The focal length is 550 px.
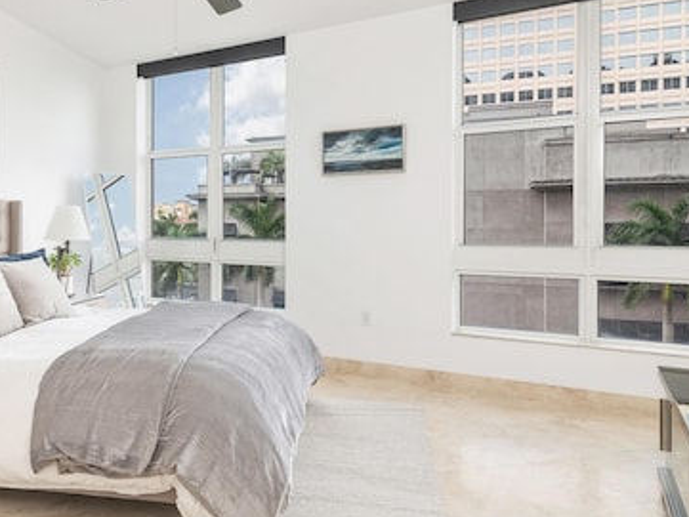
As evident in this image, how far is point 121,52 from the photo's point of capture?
15.1 feet

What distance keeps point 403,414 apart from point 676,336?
182cm

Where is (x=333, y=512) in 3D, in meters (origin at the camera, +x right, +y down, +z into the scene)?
(-0.07, 1.06, 2.39)

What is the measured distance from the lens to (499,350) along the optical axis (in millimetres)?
4223

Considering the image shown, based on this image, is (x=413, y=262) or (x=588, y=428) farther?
(x=413, y=262)

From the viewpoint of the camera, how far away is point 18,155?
3.83m

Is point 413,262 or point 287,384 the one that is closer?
point 287,384

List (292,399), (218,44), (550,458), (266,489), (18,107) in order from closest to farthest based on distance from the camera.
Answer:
(266,489) < (292,399) < (550,458) < (18,107) < (218,44)

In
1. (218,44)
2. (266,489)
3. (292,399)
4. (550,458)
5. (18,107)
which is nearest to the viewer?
(266,489)

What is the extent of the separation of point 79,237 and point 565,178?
3.60 meters

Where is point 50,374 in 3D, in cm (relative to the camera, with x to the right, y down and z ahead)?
(-118, 47, 204)

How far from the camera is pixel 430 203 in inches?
170

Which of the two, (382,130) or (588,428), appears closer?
(588,428)

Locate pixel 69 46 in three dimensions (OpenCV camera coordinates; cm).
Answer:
(-243, -189, 438)

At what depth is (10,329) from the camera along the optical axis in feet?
8.50

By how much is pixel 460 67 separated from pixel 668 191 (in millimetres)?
1580

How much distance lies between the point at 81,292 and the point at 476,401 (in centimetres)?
336

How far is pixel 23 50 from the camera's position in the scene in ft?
12.5

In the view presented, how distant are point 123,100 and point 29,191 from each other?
4.79ft

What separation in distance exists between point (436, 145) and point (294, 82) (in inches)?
50.8

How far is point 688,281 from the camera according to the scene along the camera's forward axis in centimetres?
388

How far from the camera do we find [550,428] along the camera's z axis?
3.57 metres

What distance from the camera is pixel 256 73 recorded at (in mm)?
4816
